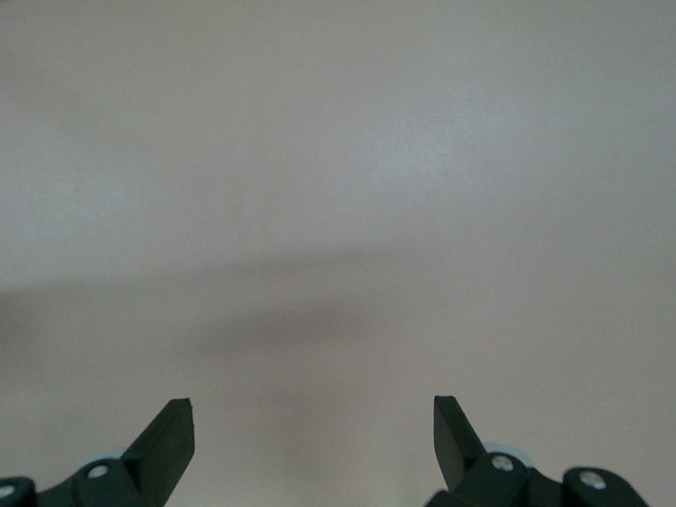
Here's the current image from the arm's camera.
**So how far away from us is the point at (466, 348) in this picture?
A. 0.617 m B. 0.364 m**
A. 0.617 m

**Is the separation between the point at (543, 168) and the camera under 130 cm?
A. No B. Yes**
B. Yes

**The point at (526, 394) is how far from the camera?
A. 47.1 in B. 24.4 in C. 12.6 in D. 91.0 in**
B. 24.4 in

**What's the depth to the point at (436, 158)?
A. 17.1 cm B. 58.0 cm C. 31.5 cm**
B. 58.0 cm

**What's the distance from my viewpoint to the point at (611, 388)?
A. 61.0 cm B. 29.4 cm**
A. 61.0 cm

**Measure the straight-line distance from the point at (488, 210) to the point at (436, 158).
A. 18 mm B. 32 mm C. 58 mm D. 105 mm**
D. 105 mm

